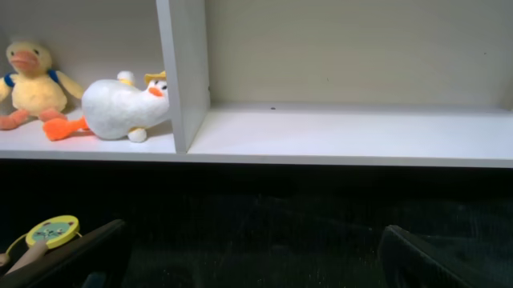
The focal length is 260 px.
Input: Looking at this wrist camera image, in which direction, left or right, would the yellow duck plush @ [40, 100] have to be shifted to sit in line with the gripper? Format: JSON
Output: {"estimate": "right"}
Input: Quick check: is the white goose plush @ [123, 109] left or right of the hand in the frame? Format: JSON
Output: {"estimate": "left"}
